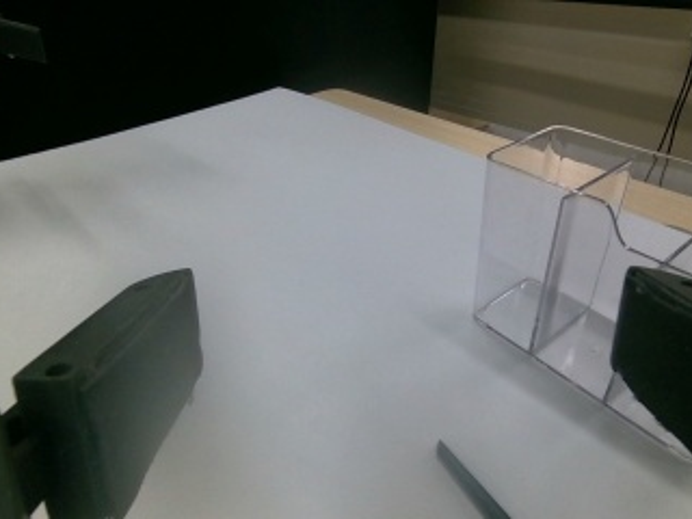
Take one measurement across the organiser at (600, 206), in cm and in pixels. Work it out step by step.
Physical span ≈ 11.3 cm
Opposite edges: (549, 367), (687, 163)
Span in pixels = √((687 − 549)² + (367 − 163)²) = 246 px
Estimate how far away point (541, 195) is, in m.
0.201
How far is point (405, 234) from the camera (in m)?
0.354
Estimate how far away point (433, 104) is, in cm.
190.0
